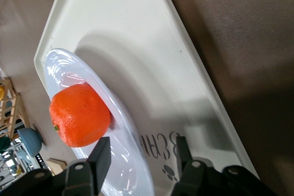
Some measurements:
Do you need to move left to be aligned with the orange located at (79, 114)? Yes.
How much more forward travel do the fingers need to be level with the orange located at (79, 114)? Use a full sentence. Counting only the direction the gripper points, the orange located at (79, 114) is ahead of the jaw tips by 4.9 cm.
